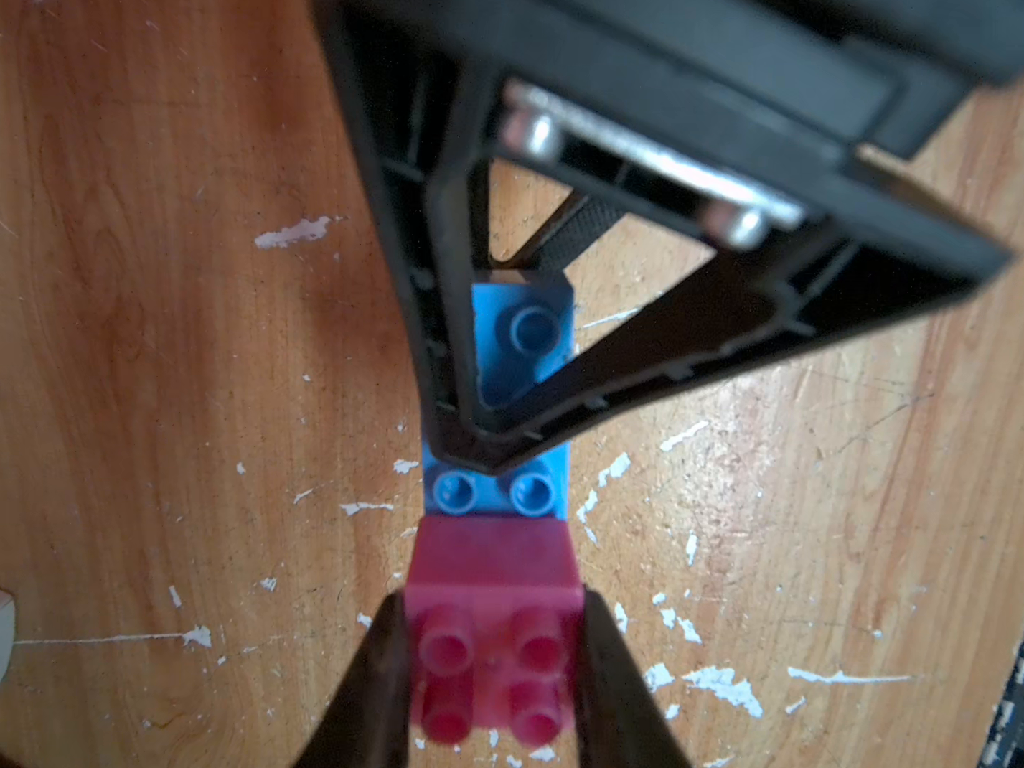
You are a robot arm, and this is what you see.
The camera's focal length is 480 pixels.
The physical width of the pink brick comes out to 1.1 in.
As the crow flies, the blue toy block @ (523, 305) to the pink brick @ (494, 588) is 1.9 in.
